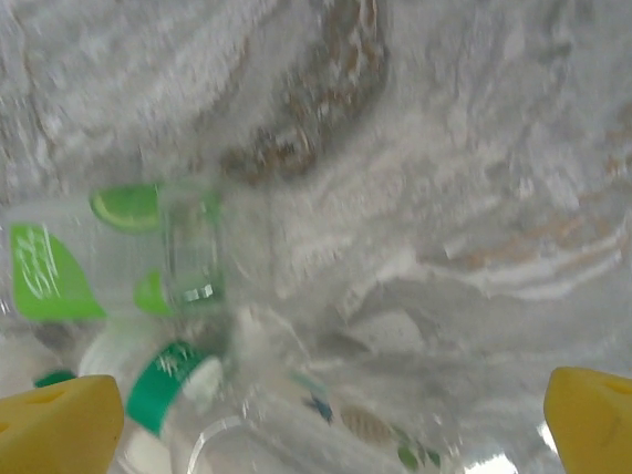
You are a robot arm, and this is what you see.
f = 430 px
Is it the green-labelled bottle seen at <117, 250> or the spot at <89, 165> that's farther from the camera? spot at <89, 165>
i need the depth for the spot at <368, 202>
(Unit: mm) 201
what is distance between the green-labelled bottle seen at <117, 250> and the spot at <573, 75>
(Unit: mm) 201
Distance between the spot at <368, 202> and the spot at <242, 438> please
(Unit: mm) 112
How far does the spot at <89, 165> sit from the spot at <302, 277>? (Unit: mm) 139
Report the depth value at the spot at <573, 75>. (Unit: mm) 178
